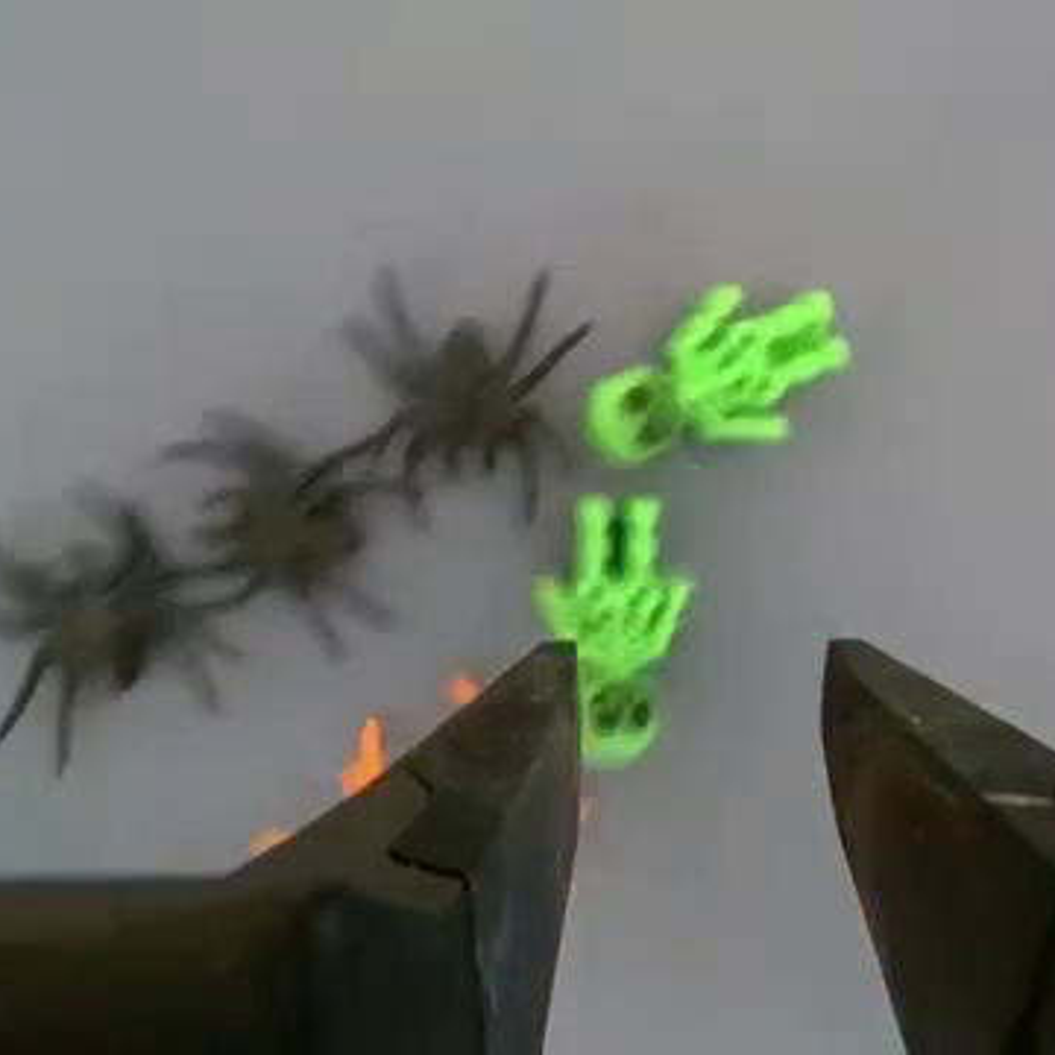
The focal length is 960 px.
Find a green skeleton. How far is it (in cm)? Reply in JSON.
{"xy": [622, 622], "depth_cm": 12.4}
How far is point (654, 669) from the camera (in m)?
0.133
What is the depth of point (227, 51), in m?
0.115
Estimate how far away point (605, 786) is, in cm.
13.6
